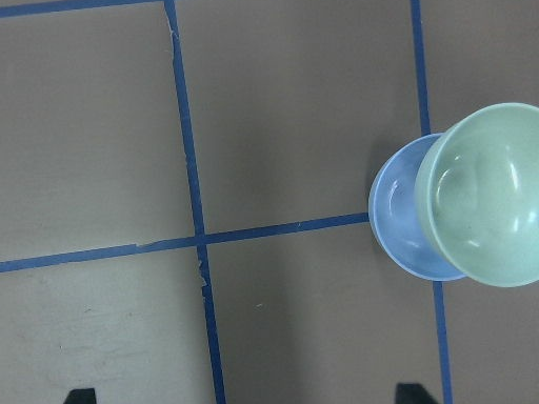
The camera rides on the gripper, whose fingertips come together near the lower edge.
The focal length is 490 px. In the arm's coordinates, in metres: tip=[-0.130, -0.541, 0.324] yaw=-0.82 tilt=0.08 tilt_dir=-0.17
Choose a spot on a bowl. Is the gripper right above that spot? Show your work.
Bowl: pixel (477, 183)
Going straight down, the gripper lands at: (197, 259)
Gap right in the picture ≈ 0.268 m
Gap up in the picture ≈ 0.074 m
Picture right, in the arm's axes = (cos(yaw), sin(yaw)) = (cos(-0.82), sin(-0.82)) = (0.682, -0.731)
Picture up, in the arm's axes = (-sin(yaw), cos(yaw)) = (0.731, 0.682)
Move = gap right · picture right + gap up · picture up = 0.268 · (0.682, -0.731) + 0.074 · (0.731, 0.682) = (0.237, -0.145) m
Target = tip + move = (-0.130, -0.541) + (0.237, -0.145) = (0.107, -0.686) m
Length of the move = √(0.237² + (-0.145)²) = 0.278 m
Lined up (within 0.02 m)? 0.278 ≥ 0.02, so no
